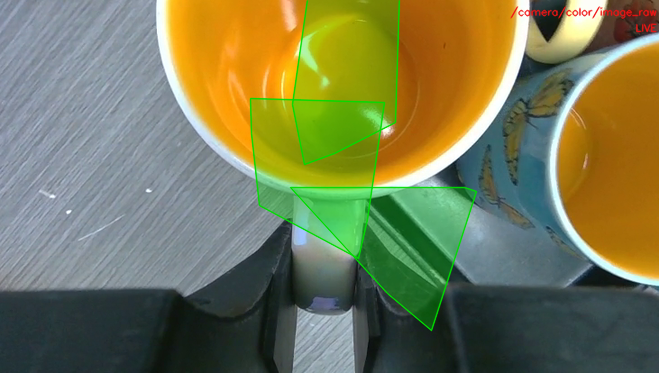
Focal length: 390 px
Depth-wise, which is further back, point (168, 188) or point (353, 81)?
The farther one is point (168, 188).
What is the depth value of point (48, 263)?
Roughly 257 mm from the viewpoint.
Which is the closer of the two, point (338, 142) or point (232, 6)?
Should be point (232, 6).
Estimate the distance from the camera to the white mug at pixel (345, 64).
It's about 151 mm away.
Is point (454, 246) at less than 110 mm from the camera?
No
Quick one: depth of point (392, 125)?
That's 153 mm.
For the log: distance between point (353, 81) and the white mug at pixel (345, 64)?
That's roughly 7 mm.
